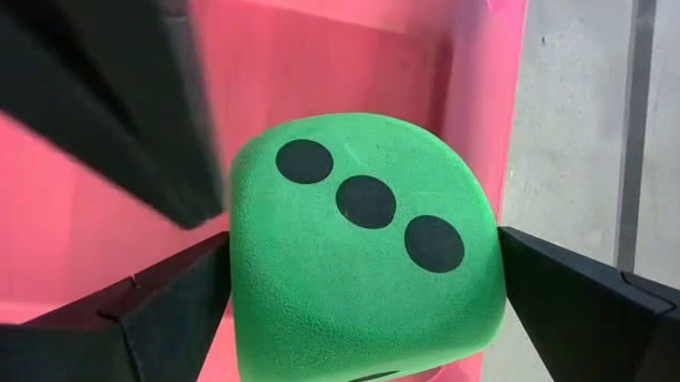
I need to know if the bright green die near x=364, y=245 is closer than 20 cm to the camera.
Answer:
Yes.
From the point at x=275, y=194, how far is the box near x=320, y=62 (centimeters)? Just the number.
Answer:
12.3
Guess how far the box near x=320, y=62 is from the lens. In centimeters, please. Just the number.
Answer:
19.2
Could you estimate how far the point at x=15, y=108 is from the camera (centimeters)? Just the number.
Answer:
4.7
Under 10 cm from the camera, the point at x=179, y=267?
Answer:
Yes.
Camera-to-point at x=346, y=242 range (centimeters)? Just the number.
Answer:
9.2
